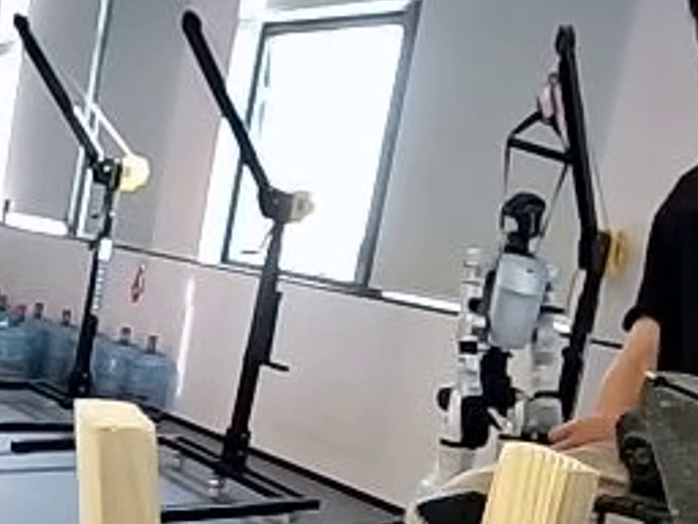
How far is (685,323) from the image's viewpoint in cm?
123.0

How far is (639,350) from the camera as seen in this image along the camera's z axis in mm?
1289

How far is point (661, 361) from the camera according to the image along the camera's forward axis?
1274 millimetres

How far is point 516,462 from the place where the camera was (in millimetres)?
272

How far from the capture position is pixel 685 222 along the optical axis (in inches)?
49.34

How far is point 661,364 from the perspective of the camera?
1273 mm

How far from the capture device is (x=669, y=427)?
0.09m
